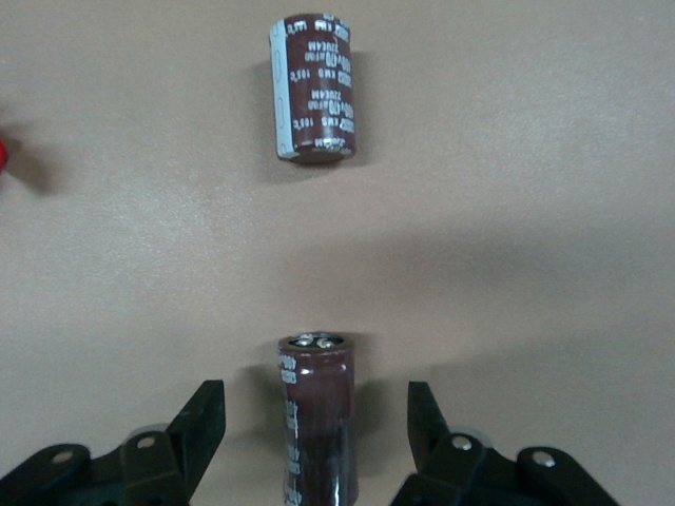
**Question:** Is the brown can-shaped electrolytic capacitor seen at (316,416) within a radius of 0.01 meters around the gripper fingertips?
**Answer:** No.

